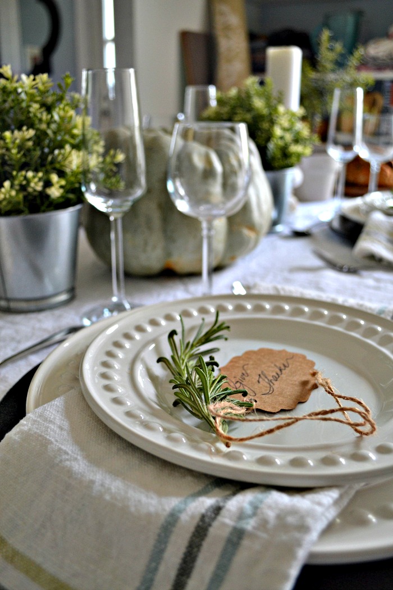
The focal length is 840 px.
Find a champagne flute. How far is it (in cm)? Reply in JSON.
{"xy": [112, 163], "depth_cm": 89.3}
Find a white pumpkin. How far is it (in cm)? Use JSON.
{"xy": [176, 228], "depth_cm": 102.8}
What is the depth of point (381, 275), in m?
1.054
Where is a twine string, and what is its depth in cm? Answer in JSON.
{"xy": [320, 414], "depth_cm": 63.4}
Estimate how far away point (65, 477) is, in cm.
60.1
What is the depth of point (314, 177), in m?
1.525
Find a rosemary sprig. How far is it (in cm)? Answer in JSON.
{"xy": [199, 372], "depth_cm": 66.3}
